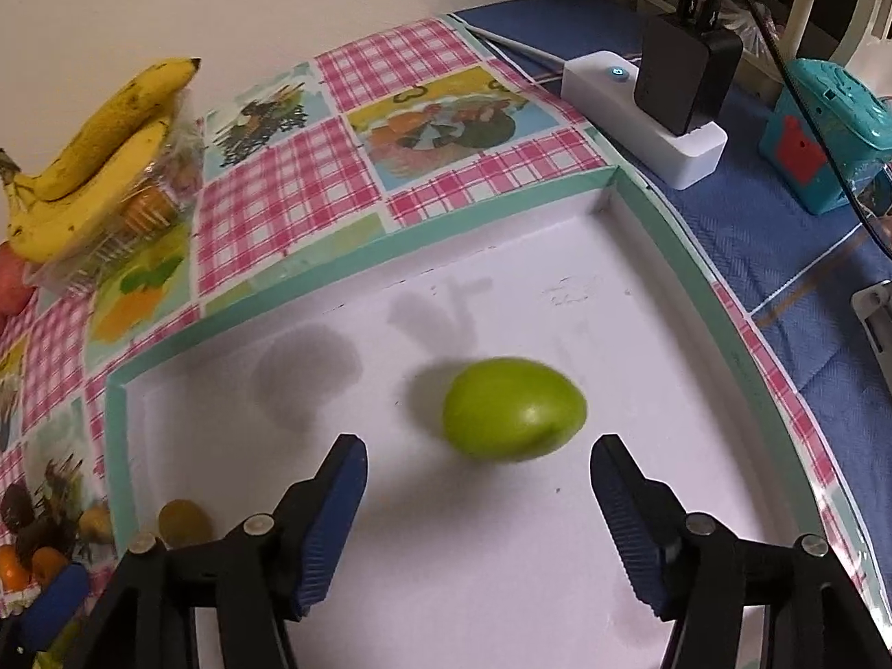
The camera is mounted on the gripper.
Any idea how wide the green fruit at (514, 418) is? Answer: 0.037 m
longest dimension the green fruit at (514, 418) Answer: 0.052 m
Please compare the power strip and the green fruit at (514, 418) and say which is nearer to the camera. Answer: The green fruit
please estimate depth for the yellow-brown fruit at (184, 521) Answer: 0.140 m
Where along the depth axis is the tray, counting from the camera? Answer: 0.183 m
